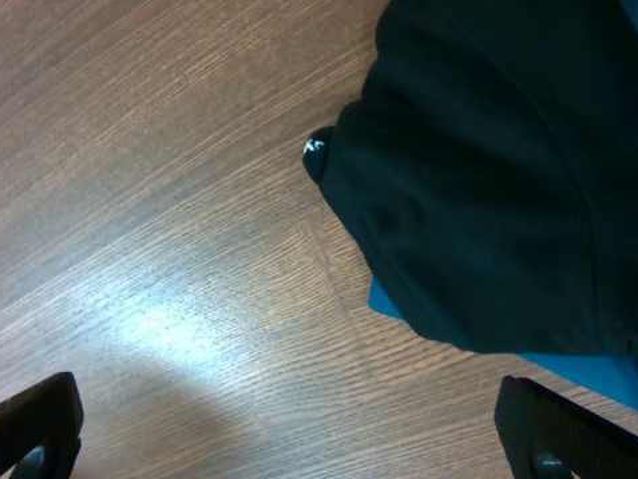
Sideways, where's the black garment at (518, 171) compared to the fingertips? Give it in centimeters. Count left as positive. -9.6
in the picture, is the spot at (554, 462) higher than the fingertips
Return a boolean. false
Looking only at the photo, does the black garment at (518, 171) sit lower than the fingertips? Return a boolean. false
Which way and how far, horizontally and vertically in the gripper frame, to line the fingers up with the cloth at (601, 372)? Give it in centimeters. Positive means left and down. -13.7, 6.5
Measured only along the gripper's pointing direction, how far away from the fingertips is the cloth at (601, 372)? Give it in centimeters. 8.1
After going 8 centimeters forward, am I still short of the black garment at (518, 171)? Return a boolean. true
